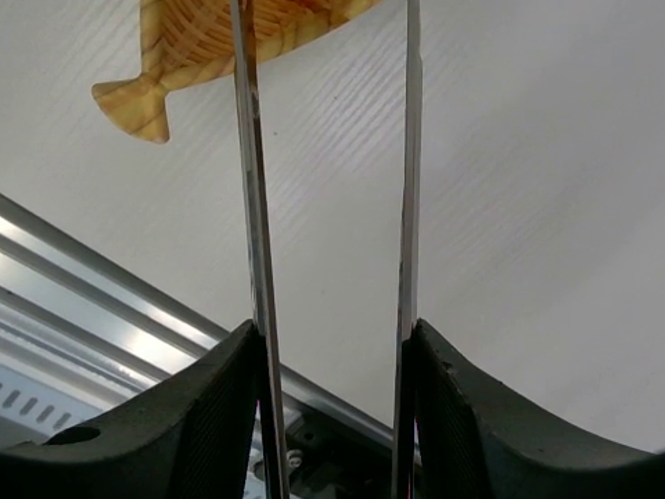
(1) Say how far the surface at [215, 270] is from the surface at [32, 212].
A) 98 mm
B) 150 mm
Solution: A
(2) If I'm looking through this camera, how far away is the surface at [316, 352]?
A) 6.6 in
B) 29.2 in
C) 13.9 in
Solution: C
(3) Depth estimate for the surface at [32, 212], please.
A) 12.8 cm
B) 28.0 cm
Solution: B
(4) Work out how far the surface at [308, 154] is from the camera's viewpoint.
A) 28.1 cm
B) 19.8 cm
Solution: A
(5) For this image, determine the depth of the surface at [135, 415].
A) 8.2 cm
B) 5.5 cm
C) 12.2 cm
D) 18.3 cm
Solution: A
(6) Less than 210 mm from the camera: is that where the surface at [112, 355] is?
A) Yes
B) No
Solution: B
